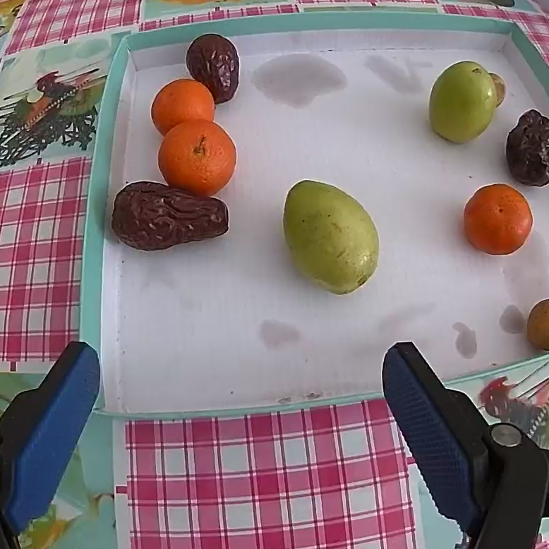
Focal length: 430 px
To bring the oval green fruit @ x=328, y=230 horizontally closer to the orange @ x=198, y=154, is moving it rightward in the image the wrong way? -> Yes.
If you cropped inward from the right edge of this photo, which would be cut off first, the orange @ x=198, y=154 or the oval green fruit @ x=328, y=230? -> The oval green fruit.
